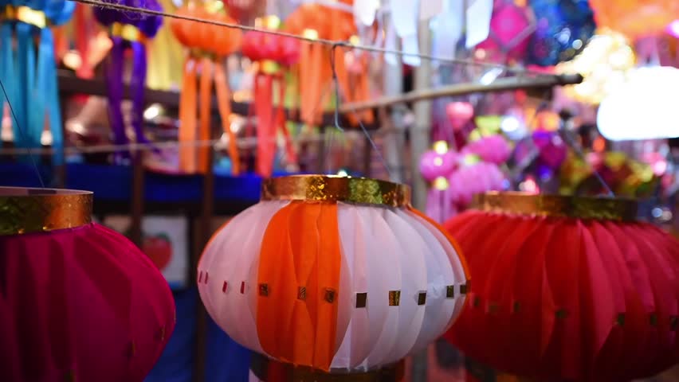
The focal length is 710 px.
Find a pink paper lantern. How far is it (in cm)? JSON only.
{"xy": [474, 181], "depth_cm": 174.2}
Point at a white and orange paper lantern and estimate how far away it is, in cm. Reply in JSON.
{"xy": [331, 275], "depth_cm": 82.7}
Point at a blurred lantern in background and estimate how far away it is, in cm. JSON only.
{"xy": [266, 86], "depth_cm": 156.6}
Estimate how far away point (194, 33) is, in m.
1.406
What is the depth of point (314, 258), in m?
0.836
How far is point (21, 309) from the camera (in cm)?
71.6
